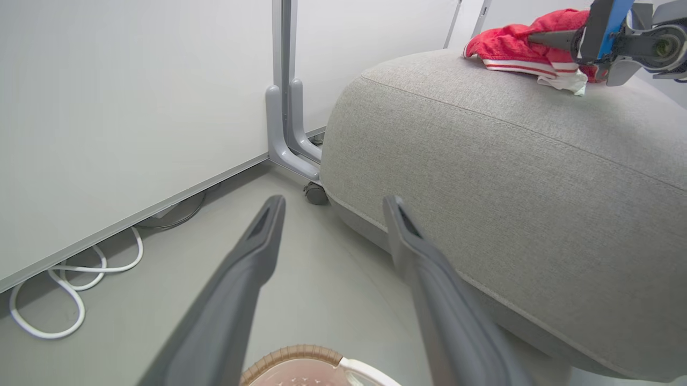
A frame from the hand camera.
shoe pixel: Not in this picture
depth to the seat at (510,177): 11.3 inches
